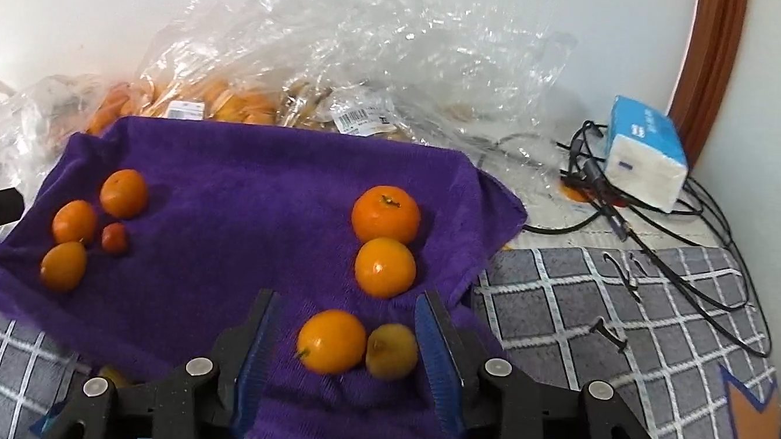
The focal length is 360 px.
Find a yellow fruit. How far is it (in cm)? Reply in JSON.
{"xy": [391, 345], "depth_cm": 15.7}
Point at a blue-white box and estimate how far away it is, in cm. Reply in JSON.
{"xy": [646, 159], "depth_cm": 24.9}
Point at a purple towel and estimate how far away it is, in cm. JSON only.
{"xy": [248, 209], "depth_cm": 25.8}
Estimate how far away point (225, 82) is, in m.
0.339
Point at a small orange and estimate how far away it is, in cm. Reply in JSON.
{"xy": [384, 267], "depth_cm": 19.0}
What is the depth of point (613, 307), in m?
0.184
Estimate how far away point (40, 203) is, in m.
0.217
